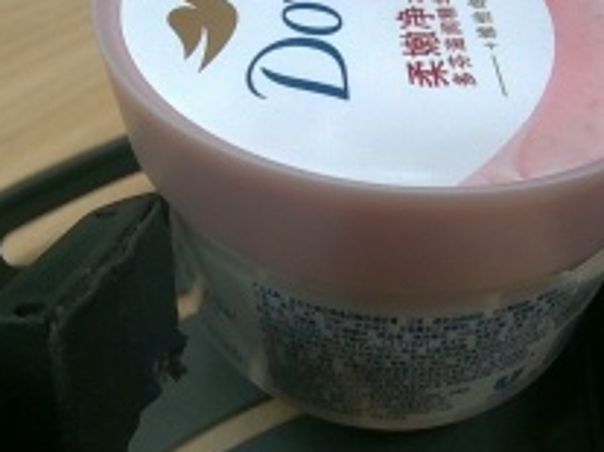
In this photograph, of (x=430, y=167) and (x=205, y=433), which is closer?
(x=430, y=167)

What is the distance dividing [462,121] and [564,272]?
0.91 inches

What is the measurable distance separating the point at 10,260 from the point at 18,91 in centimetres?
10.5

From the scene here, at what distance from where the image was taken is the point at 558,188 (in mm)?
63

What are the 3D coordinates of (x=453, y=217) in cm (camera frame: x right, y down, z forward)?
(1.5, -0.1, 6.3)

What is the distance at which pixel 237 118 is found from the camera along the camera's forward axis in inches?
2.72

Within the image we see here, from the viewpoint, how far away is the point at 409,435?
0.492 feet

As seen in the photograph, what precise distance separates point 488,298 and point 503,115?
0.071 feet

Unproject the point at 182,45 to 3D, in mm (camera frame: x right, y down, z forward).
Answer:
(-14, -21, 75)

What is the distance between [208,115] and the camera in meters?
0.07

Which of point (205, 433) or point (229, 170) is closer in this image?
point (229, 170)

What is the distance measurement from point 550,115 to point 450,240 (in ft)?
0.06

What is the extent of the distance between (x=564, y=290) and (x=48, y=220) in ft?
0.48

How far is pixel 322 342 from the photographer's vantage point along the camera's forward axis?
3.38 inches

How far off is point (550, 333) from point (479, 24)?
44 millimetres

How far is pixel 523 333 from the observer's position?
0.276 ft

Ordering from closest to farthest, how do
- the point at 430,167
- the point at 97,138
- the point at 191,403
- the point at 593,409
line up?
the point at 430,167, the point at 593,409, the point at 191,403, the point at 97,138

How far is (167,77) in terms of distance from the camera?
0.238ft

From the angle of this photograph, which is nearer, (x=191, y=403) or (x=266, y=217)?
(x=266, y=217)

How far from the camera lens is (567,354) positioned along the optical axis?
0.15m

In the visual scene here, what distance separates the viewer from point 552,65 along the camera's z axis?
73mm

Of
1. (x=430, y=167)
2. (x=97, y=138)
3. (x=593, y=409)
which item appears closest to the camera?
(x=430, y=167)

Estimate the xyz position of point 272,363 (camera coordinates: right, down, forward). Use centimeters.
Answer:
(-0.4, 2.1, 9.8)
